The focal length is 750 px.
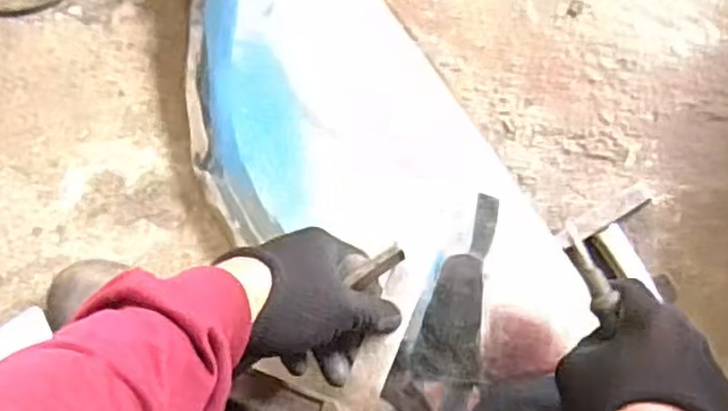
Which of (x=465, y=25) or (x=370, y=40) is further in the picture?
(x=465, y=25)

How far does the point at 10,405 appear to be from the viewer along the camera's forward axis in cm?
28.7

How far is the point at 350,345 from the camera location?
0.522 meters

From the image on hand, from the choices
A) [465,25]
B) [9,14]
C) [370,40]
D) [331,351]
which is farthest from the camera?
[9,14]

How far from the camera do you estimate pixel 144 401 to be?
0.331 meters

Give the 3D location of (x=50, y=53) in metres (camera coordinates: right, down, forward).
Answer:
(-0.324, -0.153, 0.801)

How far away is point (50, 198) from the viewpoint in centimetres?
78.0

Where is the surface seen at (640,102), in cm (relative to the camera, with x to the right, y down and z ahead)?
(25.3, -9.1, 69.6)

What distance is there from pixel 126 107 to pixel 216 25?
5.53 inches

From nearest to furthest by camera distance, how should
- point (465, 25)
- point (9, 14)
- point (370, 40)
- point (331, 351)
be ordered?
1. point (331, 351)
2. point (370, 40)
3. point (465, 25)
4. point (9, 14)

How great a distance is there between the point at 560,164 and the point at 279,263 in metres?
0.359

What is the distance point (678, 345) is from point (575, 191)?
10.92 inches

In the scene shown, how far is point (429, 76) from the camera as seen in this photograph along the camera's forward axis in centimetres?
64.6

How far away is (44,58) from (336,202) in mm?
361

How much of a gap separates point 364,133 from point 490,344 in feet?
0.722

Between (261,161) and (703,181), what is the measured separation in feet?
1.317

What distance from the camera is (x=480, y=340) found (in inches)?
22.43

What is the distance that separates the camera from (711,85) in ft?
2.257

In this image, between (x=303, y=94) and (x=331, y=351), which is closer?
(x=331, y=351)

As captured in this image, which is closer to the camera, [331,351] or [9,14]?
[331,351]

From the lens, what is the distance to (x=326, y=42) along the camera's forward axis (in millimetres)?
674

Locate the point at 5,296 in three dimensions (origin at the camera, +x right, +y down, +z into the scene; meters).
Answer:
(-0.372, 0.097, 0.773)

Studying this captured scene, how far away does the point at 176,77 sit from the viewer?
0.762 metres
